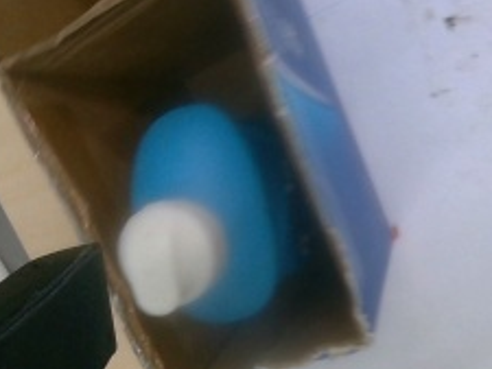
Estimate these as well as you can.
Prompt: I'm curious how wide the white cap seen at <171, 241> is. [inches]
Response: 1.3 in.

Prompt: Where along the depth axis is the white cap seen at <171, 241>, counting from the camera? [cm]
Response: 14.3 cm.

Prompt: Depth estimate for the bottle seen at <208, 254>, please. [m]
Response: 0.148 m.

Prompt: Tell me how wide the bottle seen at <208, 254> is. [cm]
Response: 6.1 cm.

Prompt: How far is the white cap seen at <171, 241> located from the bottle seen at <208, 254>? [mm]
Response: 12 mm.

